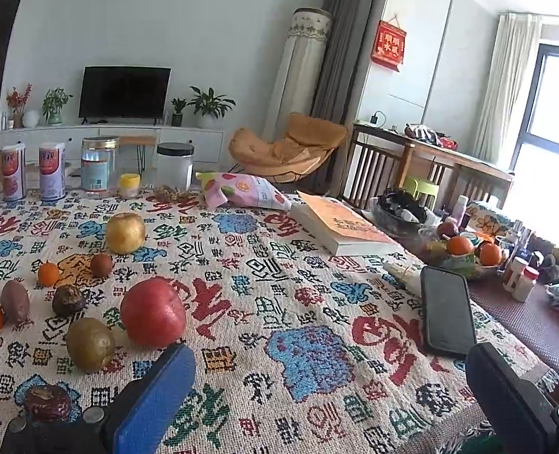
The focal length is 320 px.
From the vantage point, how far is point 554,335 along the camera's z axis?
0.504 m

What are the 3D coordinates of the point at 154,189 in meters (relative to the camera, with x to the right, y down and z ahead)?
(-0.289, -0.087, 0.692)

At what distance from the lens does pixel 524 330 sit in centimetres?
52.1

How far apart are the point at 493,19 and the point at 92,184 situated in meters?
4.079

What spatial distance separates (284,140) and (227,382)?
2.475 meters

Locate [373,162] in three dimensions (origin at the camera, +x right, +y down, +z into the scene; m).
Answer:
(0.693, -0.488, 2.287)

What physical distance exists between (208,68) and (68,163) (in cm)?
156.1

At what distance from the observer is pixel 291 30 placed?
2.676 metres

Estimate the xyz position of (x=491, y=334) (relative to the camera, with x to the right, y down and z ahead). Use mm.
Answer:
(314, 159, 381)

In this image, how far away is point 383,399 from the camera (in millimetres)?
262

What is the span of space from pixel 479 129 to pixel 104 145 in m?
3.477

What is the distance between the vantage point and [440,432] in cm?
21.8

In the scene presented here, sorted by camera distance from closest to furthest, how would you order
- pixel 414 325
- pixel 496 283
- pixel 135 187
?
pixel 414 325
pixel 135 187
pixel 496 283

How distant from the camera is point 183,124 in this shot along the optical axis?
9.442 feet

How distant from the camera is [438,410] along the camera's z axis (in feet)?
0.823

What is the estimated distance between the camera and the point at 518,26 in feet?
7.238

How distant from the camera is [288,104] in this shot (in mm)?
2848

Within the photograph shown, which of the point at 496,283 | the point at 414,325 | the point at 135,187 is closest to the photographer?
the point at 414,325

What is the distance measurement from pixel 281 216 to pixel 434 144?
7.095 feet

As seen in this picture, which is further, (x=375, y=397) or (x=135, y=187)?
(x=135, y=187)

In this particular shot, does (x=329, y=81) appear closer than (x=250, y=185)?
No

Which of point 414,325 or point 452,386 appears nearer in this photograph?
point 452,386

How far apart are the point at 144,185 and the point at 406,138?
173.4 centimetres
